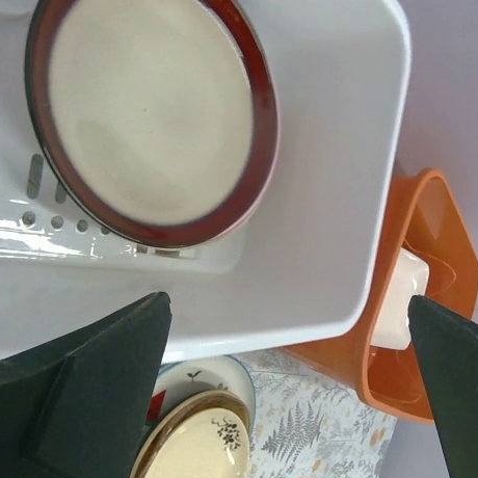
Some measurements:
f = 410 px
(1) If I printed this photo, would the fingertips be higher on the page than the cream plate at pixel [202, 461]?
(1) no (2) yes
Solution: (2) yes
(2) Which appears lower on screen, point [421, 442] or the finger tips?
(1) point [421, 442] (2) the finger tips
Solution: (1) point [421, 442]
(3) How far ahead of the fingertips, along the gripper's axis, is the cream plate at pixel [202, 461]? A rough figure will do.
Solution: 0.02 meters
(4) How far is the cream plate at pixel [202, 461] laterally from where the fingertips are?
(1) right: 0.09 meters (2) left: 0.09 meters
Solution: (2) left: 0.09 meters
